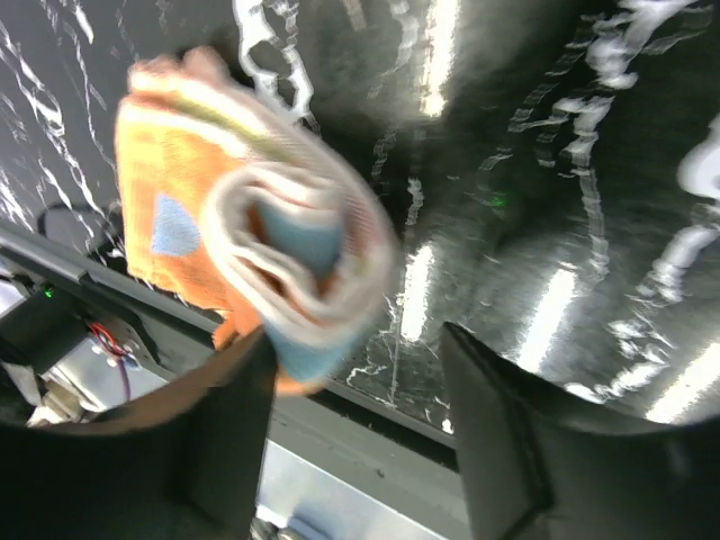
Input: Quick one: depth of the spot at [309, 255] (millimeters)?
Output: about 124 mm
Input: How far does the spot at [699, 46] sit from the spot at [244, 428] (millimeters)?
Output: about 128 mm
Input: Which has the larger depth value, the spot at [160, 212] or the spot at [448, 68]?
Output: the spot at [160, 212]
